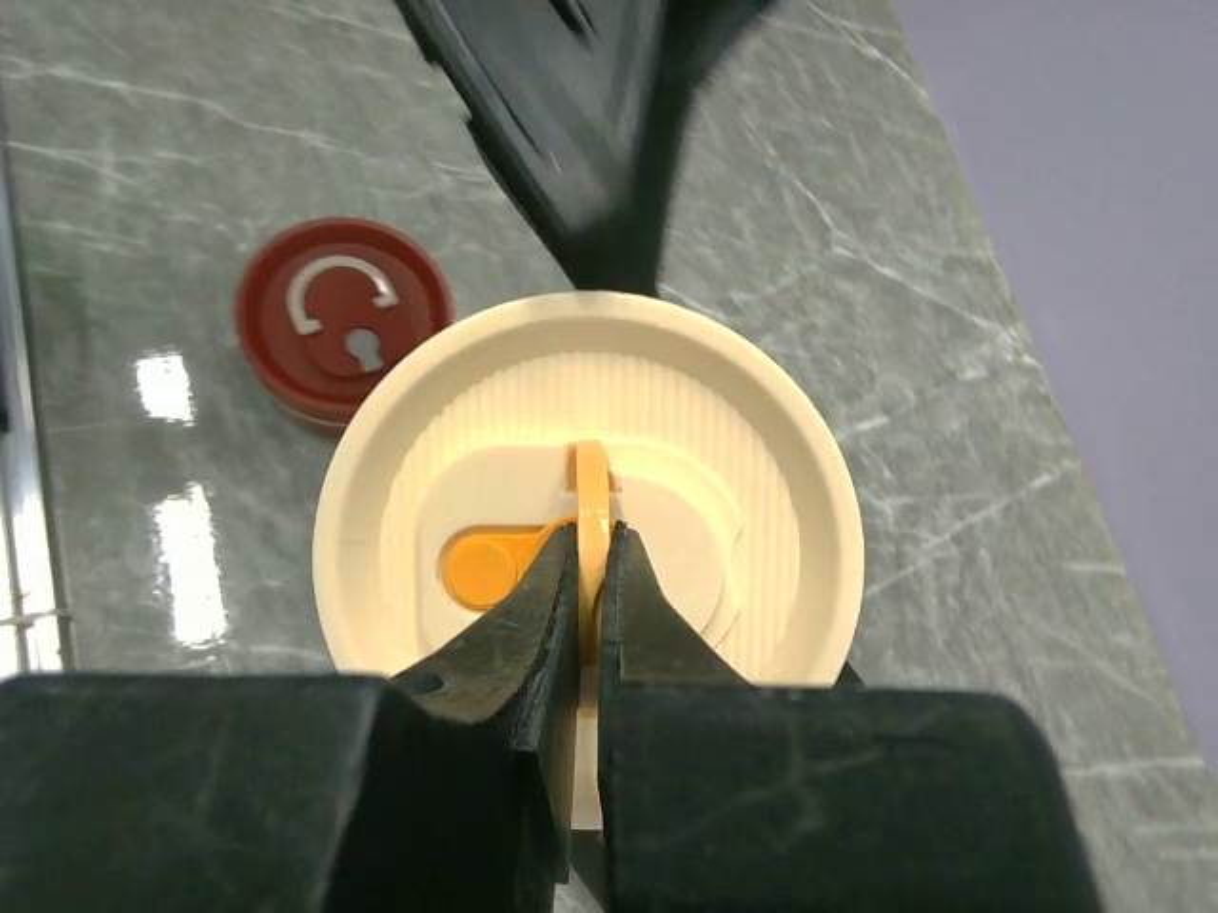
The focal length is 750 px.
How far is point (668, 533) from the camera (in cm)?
15.6
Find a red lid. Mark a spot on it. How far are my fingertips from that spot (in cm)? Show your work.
Where the fingertips would meet: pixel (596, 545), depth ≈ 14.9 cm
Red lid: pixel (339, 295), depth ≈ 41.1 cm
Forward = object depth − fingertip depth = 41.1 − 14.9 = 26.2 cm
Right of the fingertips ≈ -15.1 cm
Down from the fingertips ≈ -10.5 cm
Straight-line distance = √(forward² + right² + down²) = √(26.2² + (-15.1)² + (-10.5)²) = 32.0 cm
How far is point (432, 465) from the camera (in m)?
0.166
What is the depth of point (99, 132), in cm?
46.5
